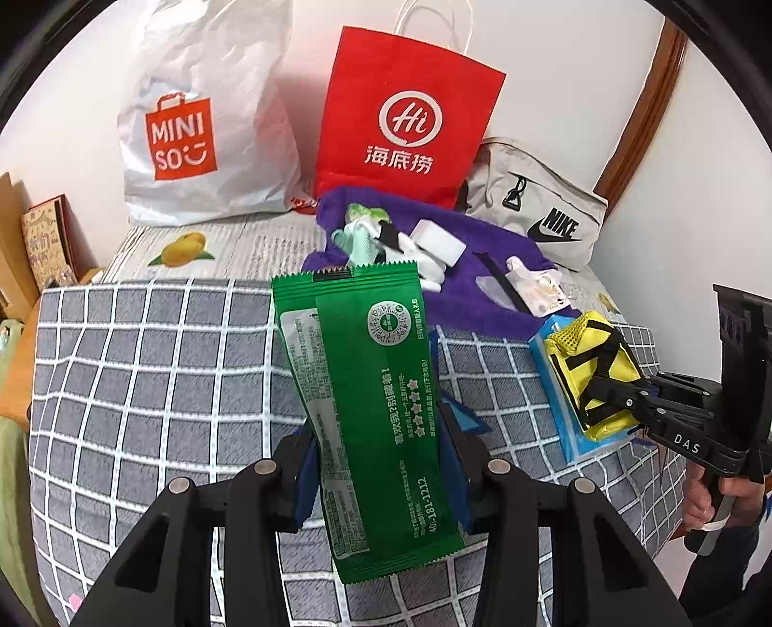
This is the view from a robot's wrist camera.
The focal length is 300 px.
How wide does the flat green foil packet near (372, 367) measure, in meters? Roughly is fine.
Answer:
roughly 0.04 meters
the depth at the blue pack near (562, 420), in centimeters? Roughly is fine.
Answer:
roughly 26 centimeters
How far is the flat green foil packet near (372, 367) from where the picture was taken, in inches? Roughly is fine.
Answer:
roughly 4 inches
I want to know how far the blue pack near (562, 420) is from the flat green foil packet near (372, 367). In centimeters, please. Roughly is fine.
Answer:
roughly 26 centimeters
